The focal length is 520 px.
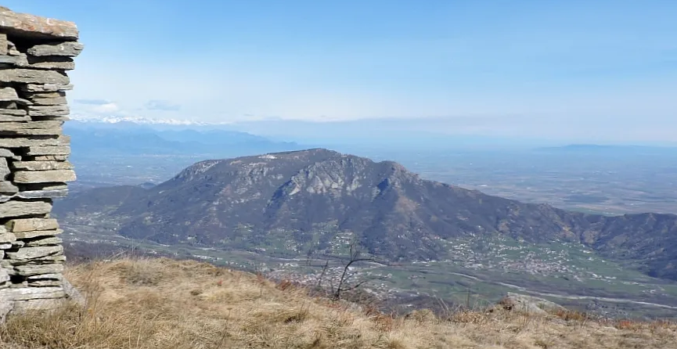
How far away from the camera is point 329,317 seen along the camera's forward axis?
938 cm

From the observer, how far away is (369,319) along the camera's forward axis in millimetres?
9959

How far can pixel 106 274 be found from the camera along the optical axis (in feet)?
37.1

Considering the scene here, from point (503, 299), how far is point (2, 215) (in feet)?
40.7

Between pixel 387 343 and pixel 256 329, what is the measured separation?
6.63ft

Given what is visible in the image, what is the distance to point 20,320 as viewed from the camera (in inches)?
277

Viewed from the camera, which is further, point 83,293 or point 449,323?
point 449,323

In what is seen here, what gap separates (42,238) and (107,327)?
2.21 m

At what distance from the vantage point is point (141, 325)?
724 cm

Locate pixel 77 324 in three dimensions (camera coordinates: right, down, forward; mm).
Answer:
(-3611, 2071, 6965)

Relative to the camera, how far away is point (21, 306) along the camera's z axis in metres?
7.46

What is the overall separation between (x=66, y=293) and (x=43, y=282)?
0.43 meters

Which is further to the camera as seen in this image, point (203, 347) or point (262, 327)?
point (262, 327)

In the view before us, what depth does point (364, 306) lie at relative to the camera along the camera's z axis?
499 inches

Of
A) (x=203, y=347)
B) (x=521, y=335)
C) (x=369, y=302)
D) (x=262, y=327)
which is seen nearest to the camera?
(x=203, y=347)

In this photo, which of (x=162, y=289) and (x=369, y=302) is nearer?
(x=162, y=289)

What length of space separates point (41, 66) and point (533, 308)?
12.7 metres

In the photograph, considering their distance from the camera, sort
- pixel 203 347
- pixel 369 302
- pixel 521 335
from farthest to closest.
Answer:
1. pixel 369 302
2. pixel 521 335
3. pixel 203 347

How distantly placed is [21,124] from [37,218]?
151 cm

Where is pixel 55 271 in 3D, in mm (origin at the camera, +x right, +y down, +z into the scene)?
(-4504, 1544, 7992)

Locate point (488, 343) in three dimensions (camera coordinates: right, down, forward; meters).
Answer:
(2.63, 2.99, 9.51)

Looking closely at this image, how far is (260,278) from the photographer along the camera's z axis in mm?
13878

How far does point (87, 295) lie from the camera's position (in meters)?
8.78
